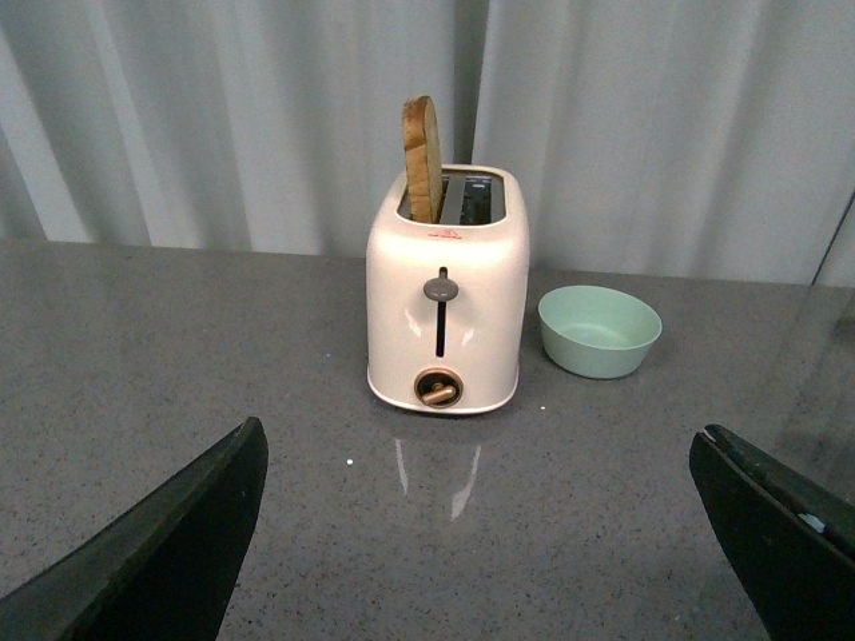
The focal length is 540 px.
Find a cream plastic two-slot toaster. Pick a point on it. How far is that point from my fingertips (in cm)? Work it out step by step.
Where the fingertips would meet: pixel (473, 440), depth ≈ 10.2 cm
Cream plastic two-slot toaster: pixel (446, 281), depth ≈ 36.8 cm
Ahead = object depth - fingertip depth = 36.8 - 10.2 = 26.6 cm
Right of the fingertips ≈ 0.5 cm
Down from the fingertips ≈ -5.4 cm
Total distance = sqrt(ahead^2 + right^2 + down^2) = sqrt(26.6^2 + 0.5^2 + (-5.4)^2) = 27.1 cm
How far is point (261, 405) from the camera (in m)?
0.470
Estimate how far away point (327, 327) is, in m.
0.586
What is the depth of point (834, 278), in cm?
70.2
